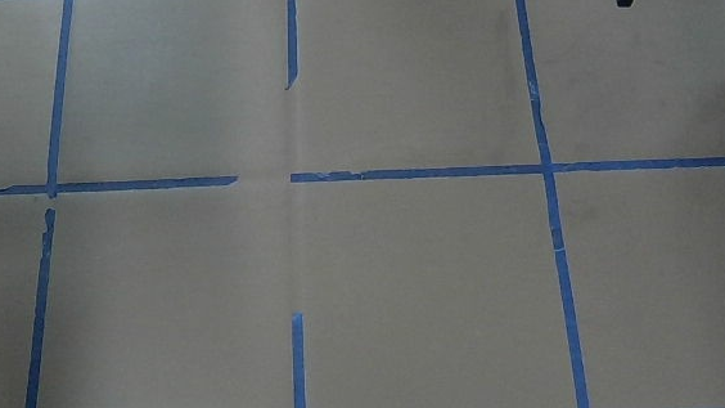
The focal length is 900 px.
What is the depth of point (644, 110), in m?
0.896
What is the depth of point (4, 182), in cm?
90.0
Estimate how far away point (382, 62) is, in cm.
93.3
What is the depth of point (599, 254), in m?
0.835
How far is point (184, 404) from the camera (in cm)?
79.6
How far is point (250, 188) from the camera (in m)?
0.879
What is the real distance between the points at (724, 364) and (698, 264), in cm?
9.3
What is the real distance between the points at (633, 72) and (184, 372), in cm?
53.7
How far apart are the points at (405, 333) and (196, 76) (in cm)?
34.4
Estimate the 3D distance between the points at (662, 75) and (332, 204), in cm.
36.1
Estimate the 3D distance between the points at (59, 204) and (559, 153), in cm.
49.3
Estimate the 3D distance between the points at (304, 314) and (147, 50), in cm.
33.4
